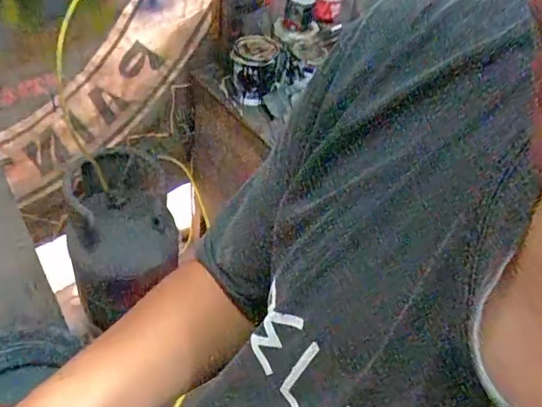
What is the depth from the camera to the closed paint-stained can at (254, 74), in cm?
126.2
